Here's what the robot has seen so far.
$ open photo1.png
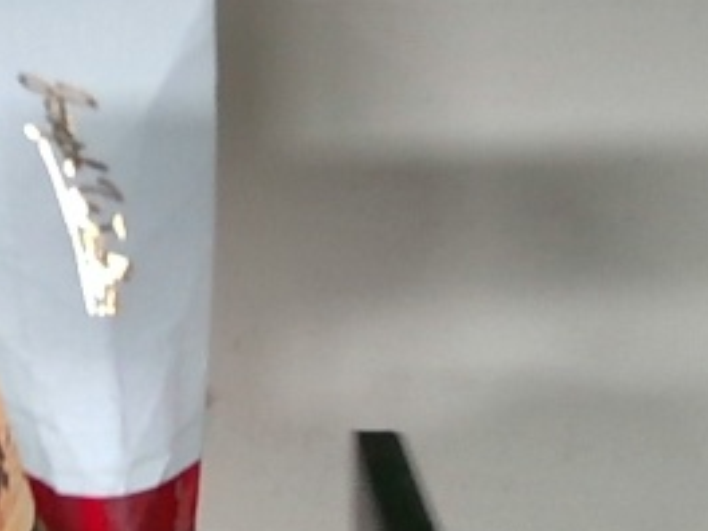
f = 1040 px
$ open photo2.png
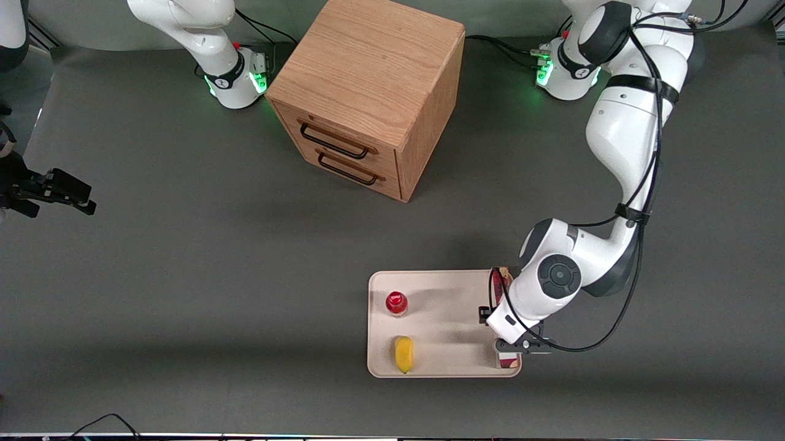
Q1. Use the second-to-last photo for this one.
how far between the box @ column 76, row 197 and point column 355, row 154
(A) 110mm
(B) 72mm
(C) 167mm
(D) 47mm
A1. (A) 110mm

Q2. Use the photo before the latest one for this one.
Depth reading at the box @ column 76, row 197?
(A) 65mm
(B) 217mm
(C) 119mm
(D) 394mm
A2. (C) 119mm

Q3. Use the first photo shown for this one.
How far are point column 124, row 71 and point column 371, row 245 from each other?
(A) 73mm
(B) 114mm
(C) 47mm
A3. (B) 114mm

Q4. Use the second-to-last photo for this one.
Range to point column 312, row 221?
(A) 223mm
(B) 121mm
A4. (A) 223mm

